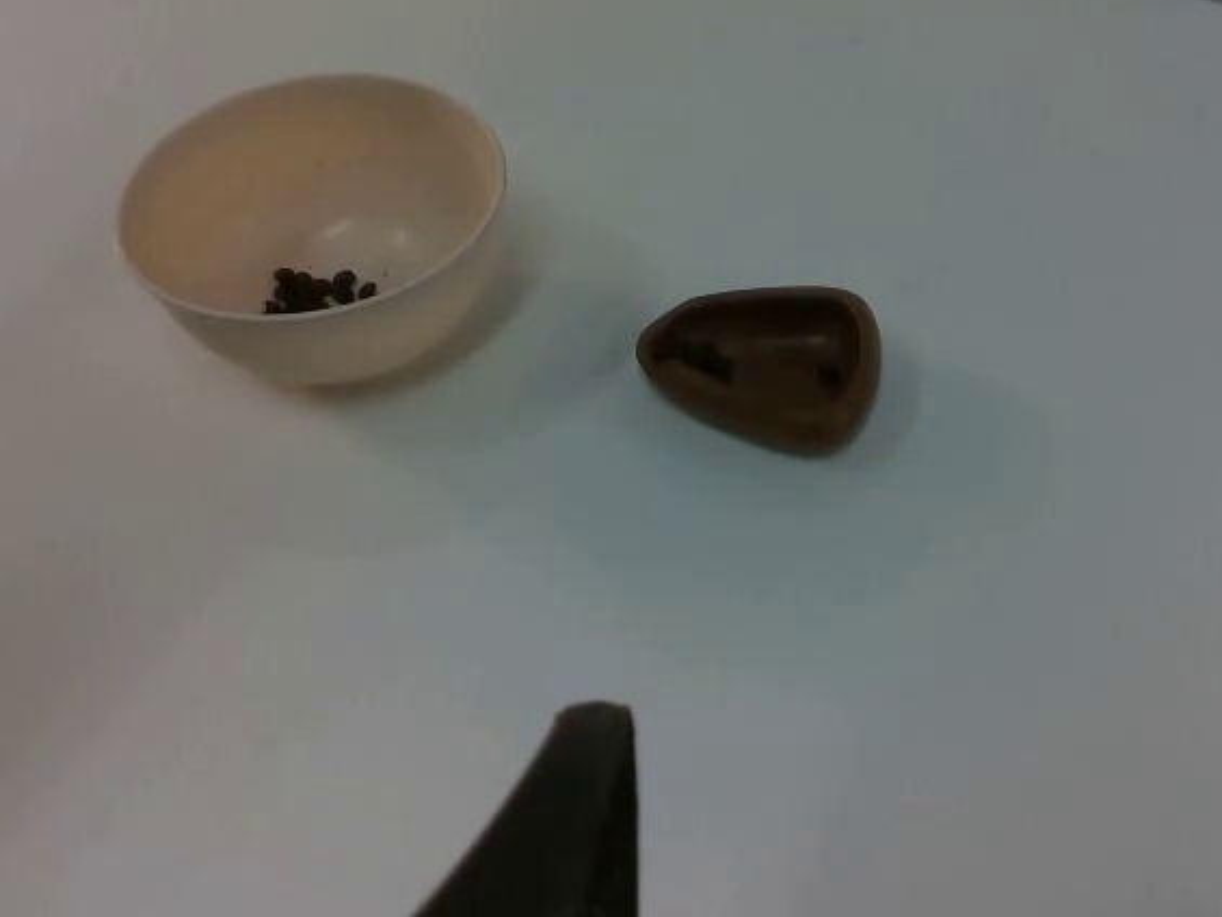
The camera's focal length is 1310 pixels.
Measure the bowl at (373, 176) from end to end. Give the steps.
Real span ≈ 13.9 cm
Edges: (120, 230), (494, 230)
Span in the image = 494 - 120 = 374 px
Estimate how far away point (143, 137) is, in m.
0.644
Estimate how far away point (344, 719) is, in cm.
43.3
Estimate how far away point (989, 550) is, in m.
0.467
